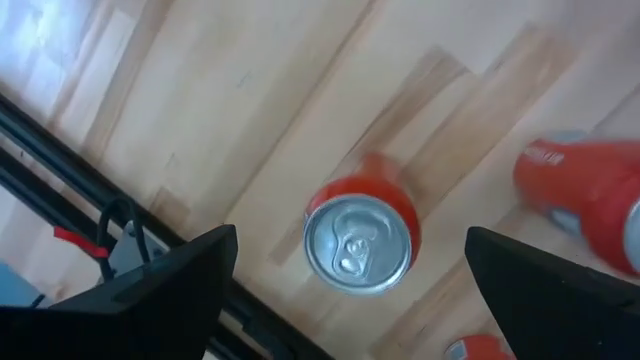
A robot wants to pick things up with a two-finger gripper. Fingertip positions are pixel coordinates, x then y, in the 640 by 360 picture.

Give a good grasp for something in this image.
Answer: [[294, 207], [437, 239]]

